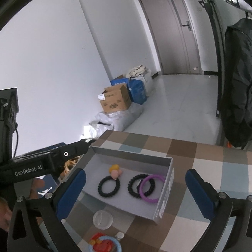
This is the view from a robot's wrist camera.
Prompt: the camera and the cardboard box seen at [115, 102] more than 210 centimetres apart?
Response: No.

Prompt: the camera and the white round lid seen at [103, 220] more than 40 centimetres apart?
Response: No.

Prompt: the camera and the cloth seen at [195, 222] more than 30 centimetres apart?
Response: No.

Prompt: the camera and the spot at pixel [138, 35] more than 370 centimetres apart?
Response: No.

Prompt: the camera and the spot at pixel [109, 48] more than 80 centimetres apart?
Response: Yes.

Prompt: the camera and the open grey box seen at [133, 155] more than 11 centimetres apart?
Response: Yes.

